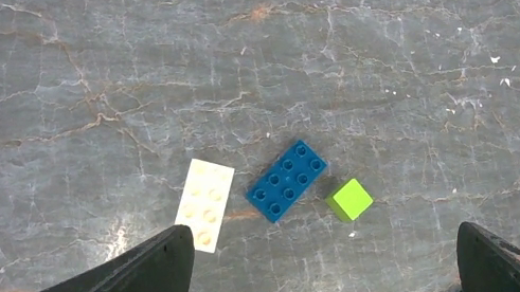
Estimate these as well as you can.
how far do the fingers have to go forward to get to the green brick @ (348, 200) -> 132 mm
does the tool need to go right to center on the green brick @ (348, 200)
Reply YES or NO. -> YES
